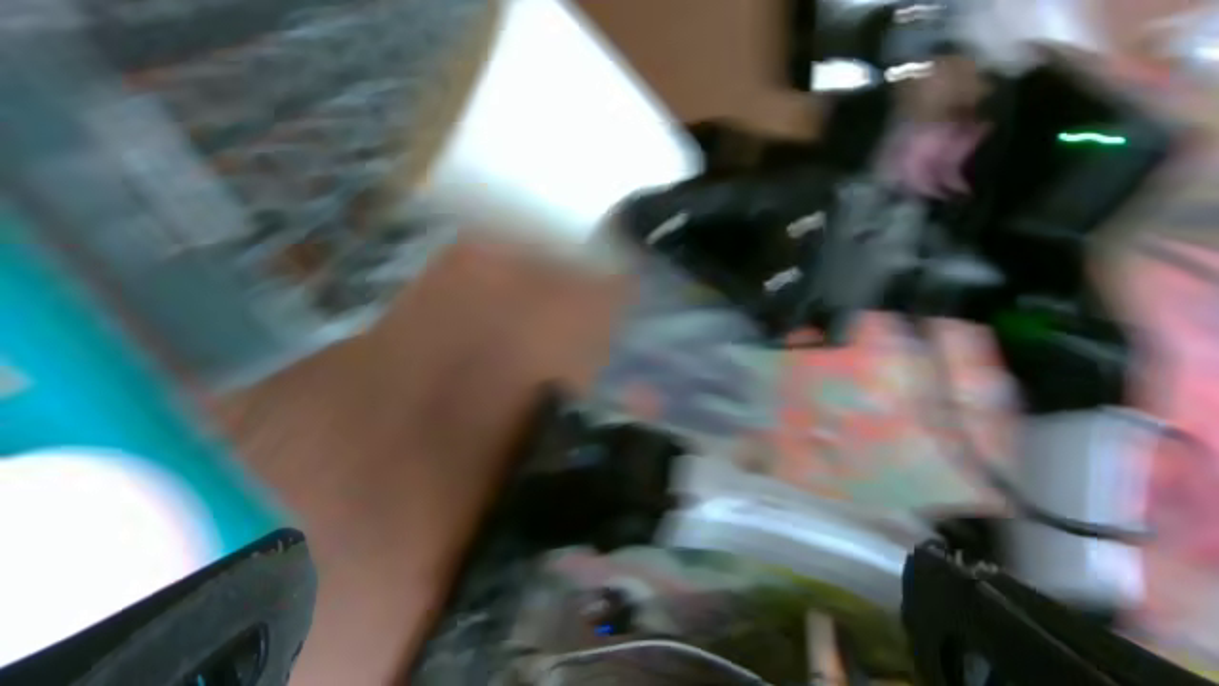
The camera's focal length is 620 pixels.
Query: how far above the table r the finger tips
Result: The tips are 12.2 inches up.
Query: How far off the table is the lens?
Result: The camera is at 14.2 inches.
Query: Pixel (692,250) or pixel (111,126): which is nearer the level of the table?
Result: Pixel (111,126) is lower.
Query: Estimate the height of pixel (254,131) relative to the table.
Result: It's 0.0 inches up.
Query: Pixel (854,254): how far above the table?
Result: It's 13.6 inches up.
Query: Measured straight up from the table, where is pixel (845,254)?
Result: Its height is 13.5 inches.
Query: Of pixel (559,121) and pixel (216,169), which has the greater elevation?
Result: It's pixel (559,121).
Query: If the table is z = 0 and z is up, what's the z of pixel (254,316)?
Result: It's 3.2 inches up.
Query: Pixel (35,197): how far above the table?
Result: Its height is 0.9 inches.
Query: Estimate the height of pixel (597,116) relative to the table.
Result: It's 11.4 inches up.
